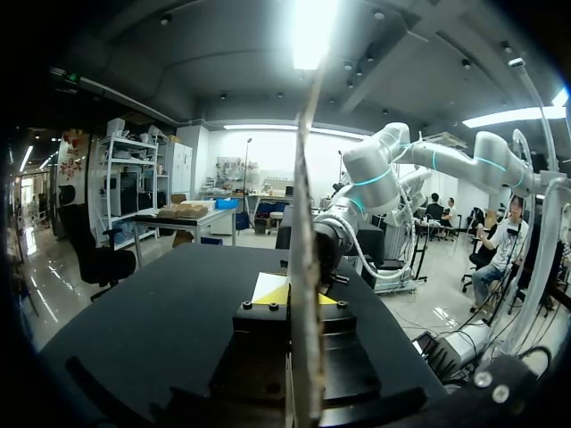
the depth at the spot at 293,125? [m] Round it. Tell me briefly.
The distance between the lens and the spot at 293,125 is 4.20 metres.

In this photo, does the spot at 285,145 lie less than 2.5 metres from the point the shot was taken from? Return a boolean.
False

